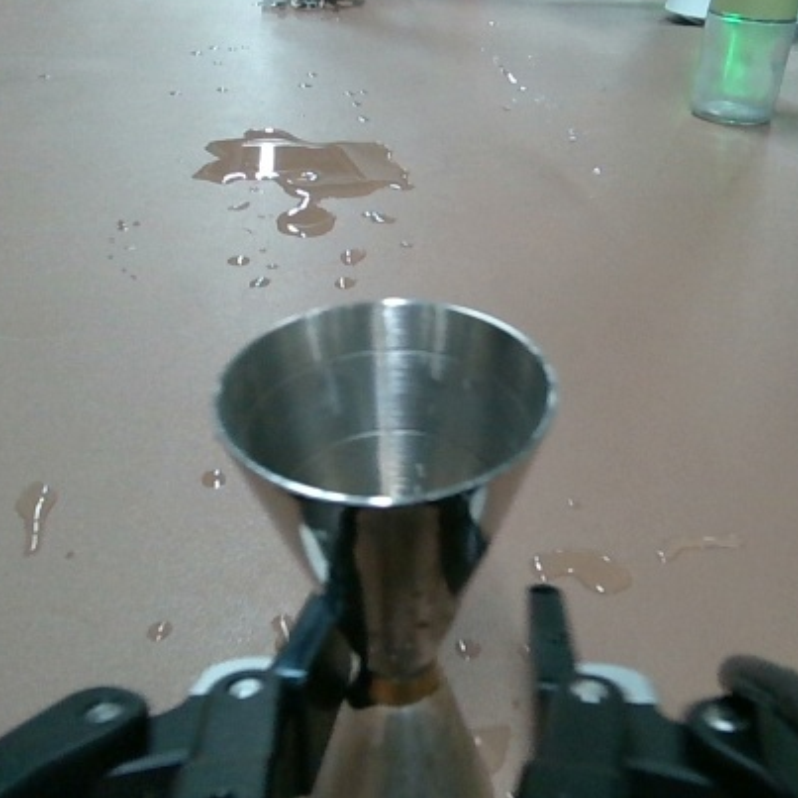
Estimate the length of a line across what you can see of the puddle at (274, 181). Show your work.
Actual span ≈ 11.7 cm
Opposite edges: (197, 171), (370, 194)
Apparent span = √((370 - 197)² + (194 - 171)²) = 175 px
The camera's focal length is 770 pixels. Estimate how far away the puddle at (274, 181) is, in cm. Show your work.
Distance = focal length · actual span / apparent span = 770 · 11.7 / 175 = 51.5 cm
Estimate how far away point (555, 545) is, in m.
0.242
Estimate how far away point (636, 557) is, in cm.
24.0
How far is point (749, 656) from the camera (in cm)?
21.2
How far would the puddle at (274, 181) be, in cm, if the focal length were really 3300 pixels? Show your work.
Distance = focal length · actual span / apparent span = 3300 · 11.7 / 175 = 220.6 cm
